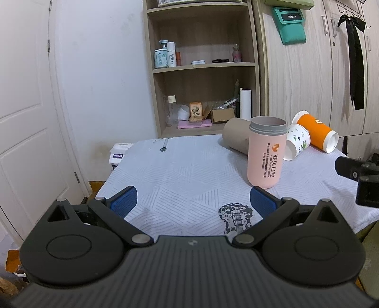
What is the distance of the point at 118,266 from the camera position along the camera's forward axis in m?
0.044

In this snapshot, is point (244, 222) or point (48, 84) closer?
point (244, 222)

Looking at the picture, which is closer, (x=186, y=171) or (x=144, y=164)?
(x=186, y=171)

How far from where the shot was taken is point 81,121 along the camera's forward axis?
117.4 centimetres

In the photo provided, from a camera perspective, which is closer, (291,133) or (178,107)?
(291,133)

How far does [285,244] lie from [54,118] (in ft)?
4.700

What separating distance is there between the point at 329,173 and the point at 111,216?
1.267 feet

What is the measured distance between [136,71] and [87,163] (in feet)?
2.855

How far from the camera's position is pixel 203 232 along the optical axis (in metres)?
0.208

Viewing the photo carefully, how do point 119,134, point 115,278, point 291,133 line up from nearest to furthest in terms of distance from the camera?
point 115,278 < point 291,133 < point 119,134

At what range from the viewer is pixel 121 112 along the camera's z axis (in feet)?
3.790

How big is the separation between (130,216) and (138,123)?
1018 millimetres

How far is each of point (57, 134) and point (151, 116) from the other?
0.751m

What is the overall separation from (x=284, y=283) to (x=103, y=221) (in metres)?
0.077

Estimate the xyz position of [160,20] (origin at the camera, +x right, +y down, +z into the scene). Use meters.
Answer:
(-0.165, -0.661, 0.754)

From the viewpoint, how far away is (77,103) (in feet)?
3.660

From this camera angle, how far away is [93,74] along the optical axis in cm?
104.2

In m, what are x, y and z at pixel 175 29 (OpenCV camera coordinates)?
(-0.092, -0.675, 0.862)

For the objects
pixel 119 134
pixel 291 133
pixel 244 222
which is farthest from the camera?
pixel 119 134

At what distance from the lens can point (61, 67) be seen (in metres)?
0.988

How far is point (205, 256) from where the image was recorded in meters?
0.051

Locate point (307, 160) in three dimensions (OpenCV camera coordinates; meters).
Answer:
(0.268, 0.034, 0.343)

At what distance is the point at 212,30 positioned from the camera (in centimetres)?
85.9
